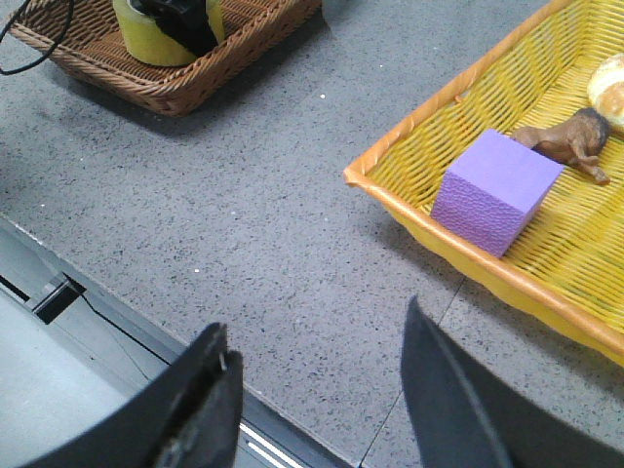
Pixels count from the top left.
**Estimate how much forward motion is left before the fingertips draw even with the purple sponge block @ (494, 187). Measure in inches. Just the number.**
8.4

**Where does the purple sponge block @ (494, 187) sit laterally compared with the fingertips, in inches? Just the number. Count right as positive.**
4.7

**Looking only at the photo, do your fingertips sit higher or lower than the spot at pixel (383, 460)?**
higher

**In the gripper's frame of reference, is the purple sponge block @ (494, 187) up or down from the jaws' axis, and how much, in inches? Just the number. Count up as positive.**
-0.8

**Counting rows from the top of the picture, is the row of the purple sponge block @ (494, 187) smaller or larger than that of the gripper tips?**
smaller

